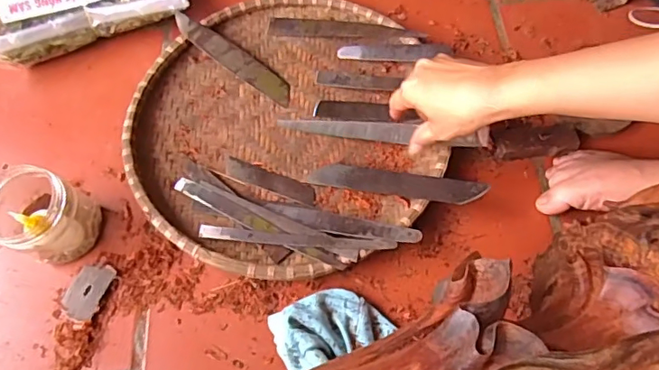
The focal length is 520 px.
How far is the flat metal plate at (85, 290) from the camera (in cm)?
49.5
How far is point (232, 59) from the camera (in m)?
0.596
